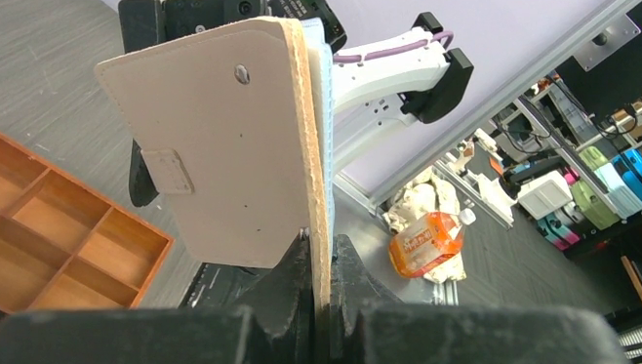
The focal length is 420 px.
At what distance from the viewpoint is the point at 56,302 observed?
467 millimetres

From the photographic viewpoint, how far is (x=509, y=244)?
12.827 ft

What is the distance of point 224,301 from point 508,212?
3.972ft

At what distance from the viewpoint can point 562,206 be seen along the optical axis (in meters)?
4.444

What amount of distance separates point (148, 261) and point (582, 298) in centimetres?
494.4

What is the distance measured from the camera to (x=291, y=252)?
0.375 ft

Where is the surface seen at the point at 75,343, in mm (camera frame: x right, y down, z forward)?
(-19, 12, 32)

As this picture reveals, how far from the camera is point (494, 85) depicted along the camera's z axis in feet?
2.742

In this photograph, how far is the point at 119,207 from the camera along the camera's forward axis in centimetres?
53.4

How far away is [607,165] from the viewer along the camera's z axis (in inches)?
168.98

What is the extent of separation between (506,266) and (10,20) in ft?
12.103

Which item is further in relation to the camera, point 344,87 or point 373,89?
point 373,89

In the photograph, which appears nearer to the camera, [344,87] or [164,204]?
[344,87]

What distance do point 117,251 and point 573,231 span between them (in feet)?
16.458

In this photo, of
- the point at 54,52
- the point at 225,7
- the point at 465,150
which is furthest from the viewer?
the point at 465,150

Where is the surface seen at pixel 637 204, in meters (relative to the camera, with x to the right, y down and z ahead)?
(3.199, 0.226, 4.169)

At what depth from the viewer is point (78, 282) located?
0.493 m

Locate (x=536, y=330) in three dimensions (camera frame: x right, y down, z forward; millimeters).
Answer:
(17, 12, 33)

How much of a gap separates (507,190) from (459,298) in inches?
23.65

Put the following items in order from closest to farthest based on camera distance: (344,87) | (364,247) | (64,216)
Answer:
1. (344,87)
2. (64,216)
3. (364,247)

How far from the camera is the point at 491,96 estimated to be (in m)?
0.845

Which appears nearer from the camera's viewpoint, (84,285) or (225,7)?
(225,7)

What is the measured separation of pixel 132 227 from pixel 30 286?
0.126 metres
